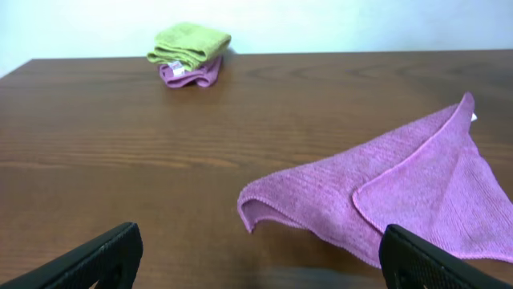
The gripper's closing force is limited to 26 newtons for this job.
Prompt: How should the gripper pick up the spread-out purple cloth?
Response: Pinch it gently by a corner or raised edge and lift slowly so it doesn't snag.

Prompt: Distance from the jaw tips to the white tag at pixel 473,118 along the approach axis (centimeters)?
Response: Approximately 29.1 cm

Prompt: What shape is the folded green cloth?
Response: It is roughly a rectangular block with soft, rounded edges.

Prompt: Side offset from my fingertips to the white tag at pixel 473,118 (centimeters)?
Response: 31.8 cm right

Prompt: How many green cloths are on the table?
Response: One green cloth.

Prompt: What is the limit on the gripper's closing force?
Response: The closing force is limited to 26 newtons.

